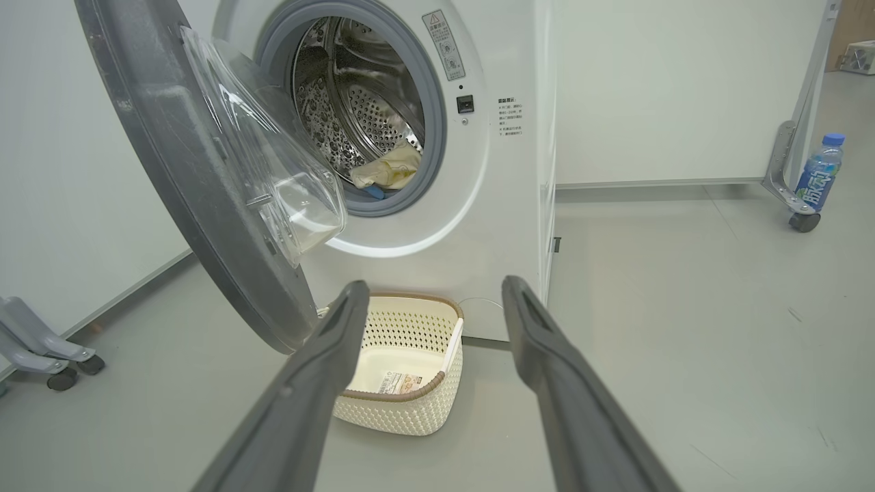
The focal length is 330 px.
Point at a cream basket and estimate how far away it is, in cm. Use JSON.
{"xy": [410, 411], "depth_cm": 45.3}
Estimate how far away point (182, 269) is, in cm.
127.7
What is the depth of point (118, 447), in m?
0.619
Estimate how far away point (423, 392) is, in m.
0.439
